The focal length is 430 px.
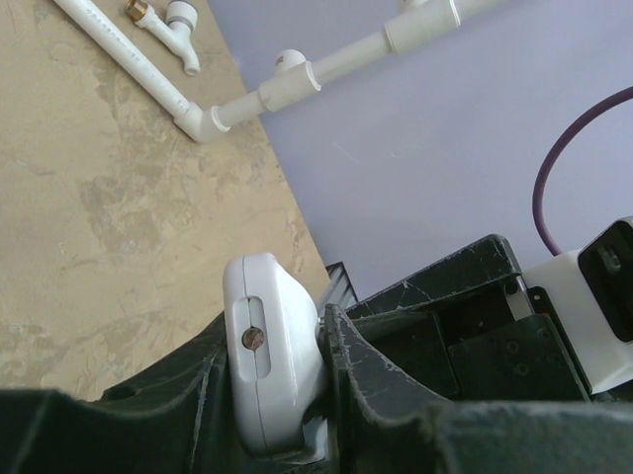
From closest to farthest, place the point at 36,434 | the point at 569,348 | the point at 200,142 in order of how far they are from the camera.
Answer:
the point at 36,434, the point at 569,348, the point at 200,142

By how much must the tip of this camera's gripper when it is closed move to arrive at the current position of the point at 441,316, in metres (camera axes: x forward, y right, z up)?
(0.063, 0.071, -0.014)

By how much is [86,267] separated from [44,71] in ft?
0.587

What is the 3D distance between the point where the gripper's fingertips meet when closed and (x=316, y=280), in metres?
0.581

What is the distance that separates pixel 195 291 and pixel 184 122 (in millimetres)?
201

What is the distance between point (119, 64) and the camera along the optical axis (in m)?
0.454

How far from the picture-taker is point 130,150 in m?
0.433

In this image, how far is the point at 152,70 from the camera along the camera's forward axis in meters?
0.457

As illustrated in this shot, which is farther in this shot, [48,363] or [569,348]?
[48,363]

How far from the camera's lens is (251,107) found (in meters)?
0.483

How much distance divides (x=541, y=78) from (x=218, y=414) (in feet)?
2.277

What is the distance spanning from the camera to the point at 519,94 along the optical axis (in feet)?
2.095

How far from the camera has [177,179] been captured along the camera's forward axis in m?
0.487

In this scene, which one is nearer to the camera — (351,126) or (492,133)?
(492,133)

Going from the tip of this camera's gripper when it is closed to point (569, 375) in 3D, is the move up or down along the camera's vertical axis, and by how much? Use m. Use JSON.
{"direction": "down", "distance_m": 0.031}

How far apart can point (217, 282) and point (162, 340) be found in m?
0.109

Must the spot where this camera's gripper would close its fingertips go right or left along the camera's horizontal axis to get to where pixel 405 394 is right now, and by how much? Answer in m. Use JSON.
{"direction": "right", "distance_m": 0.025}

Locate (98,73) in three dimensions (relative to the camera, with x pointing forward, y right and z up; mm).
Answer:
(424, -220, 165)

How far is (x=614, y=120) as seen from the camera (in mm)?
621

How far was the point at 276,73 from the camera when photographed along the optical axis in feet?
1.532

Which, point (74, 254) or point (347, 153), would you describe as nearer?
point (74, 254)

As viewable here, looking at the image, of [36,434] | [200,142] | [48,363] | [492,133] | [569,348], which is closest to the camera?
[36,434]

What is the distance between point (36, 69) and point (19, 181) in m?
0.111

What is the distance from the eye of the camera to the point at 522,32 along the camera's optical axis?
0.608 meters

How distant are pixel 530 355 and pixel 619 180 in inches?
24.20

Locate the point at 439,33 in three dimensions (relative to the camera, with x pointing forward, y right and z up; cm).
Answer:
(40.2, 11.6, 19.3)

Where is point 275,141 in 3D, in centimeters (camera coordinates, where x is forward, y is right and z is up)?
(77.3, -7.5, 17.3)
